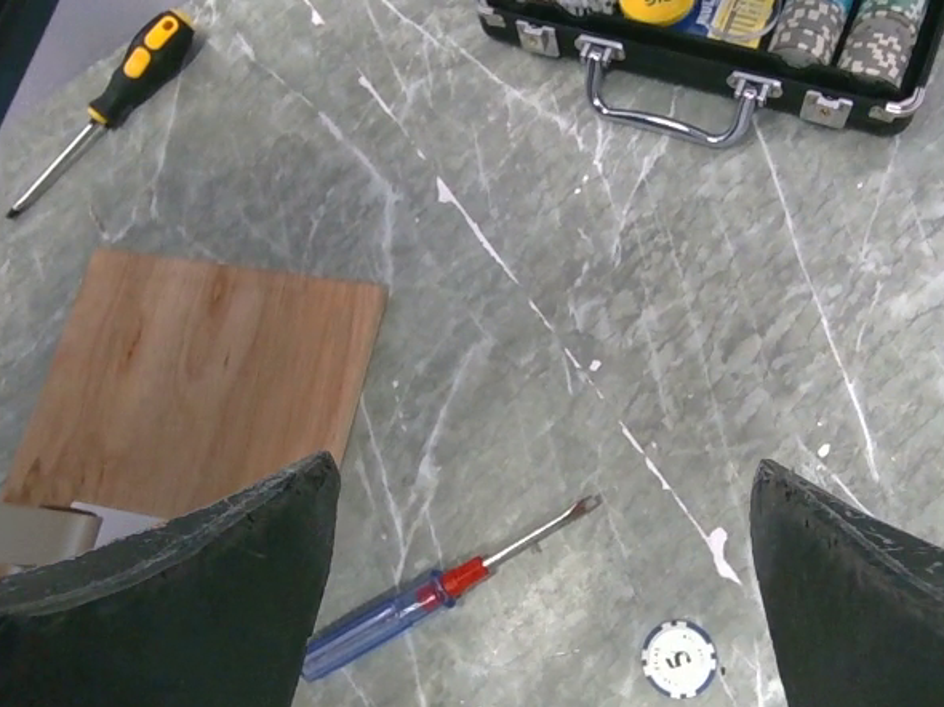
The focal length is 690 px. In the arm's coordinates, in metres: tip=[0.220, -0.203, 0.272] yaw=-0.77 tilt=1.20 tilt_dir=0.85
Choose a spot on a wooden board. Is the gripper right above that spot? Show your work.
Wooden board: at (208, 367)
Spot straight below the gripper: (613, 556)
Offset right in the picture ≈ -0.263 m
Offset up in the picture ≈ 0.117 m
Picture right, in the arm's axes = (cos(yaw), sin(yaw)) = (cos(-0.77), sin(-0.77)) = (0.718, -0.696)
Picture up, in the arm's axes = (-sin(yaw), cos(yaw)) = (0.696, 0.718)
Move = offset right × picture right + offset up × picture up = -0.263 × (0.718, -0.696) + 0.117 × (0.696, 0.718) = (-0.107, 0.267) m
Target = tip + move = (0.220, -0.203) + (-0.107, 0.267) = (0.113, 0.064) m
Distance to move = √((-0.107)² + 0.267²) = 0.288 m
Lined up (within 0.02 m)? 0.288 ≥ 0.02, so no
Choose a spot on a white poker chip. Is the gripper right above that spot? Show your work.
White poker chip: at (680, 663)
Spot straight below the gripper: (613, 556)
Offset right in the picture ≈ 0.036 m
Offset up in the picture ≈ -0.056 m
Picture right, in the arm's axes = (cos(yaw), sin(yaw)) = (cos(-0.77), sin(-0.77)) = (0.718, -0.696)
Picture up, in the arm's axes = (-sin(yaw), cos(yaw)) = (0.696, 0.718)
Move = offset right × picture right + offset up × picture up = 0.036 × (0.718, -0.696) + (-0.056) × (0.696, 0.718) = (-0.013, -0.065) m
Target = tip + move = (0.220, -0.203) + (-0.013, -0.065) = (0.207, -0.268) m
Distance to move = √((-0.013)² + (-0.065)²) = 0.066 m
Lined up (within 0.02 m)? 0.066 ≥ 0.02, so no
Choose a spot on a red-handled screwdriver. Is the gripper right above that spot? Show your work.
Red-handled screwdriver: at (378, 623)
Spot straight below the gripper: (613, 556)
Offset right in the picture ≈ -0.131 m
Offset up in the picture ≈ -0.038 m
Picture right, in the arm's axes = (cos(yaw), sin(yaw)) = (cos(-0.77), sin(-0.77)) = (0.718, -0.696)
Picture up, in the arm's axes = (-sin(yaw), cos(yaw)) = (0.696, 0.718)
Move = offset right × picture right + offset up × picture up = -0.131 × (0.718, -0.696) + (-0.038) × (0.696, 0.718) = (-0.121, 0.064) m
Target = tip + move = (0.220, -0.203) + (-0.121, 0.064) = (0.099, -0.139) m
Distance to move = √((-0.121)² + 0.064²) = 0.137 m
Lined up (within 0.02 m)? 0.137 ≥ 0.02, so no
